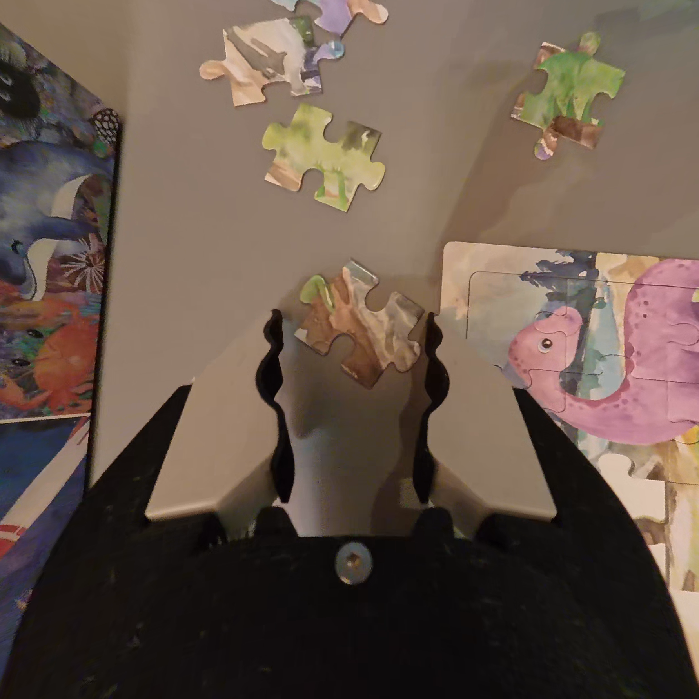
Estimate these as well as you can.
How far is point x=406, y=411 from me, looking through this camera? around 14.8 centimetres
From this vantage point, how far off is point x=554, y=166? around 15.6 centimetres
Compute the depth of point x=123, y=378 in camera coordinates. around 15.5 centimetres
